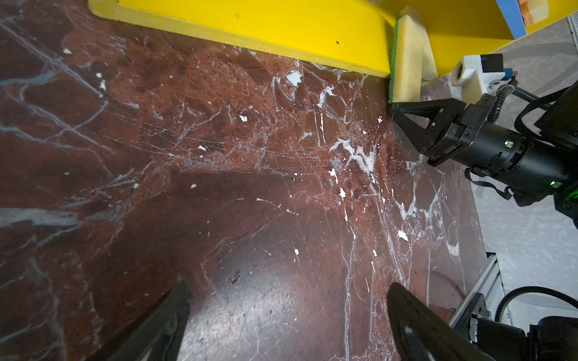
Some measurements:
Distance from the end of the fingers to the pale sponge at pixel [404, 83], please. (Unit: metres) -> Right now, the pale sponge at pixel [404, 83] is 0.330 m from the gripper tips.
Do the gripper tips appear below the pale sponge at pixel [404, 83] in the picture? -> Yes.
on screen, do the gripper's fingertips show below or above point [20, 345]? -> The gripper's fingertips appear above point [20, 345] in the photo.
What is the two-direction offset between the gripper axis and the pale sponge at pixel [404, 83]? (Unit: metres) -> The alignment correction needed for the pale sponge at pixel [404, 83] in the tool frame is 0.178 m to the right and 0.072 m up.
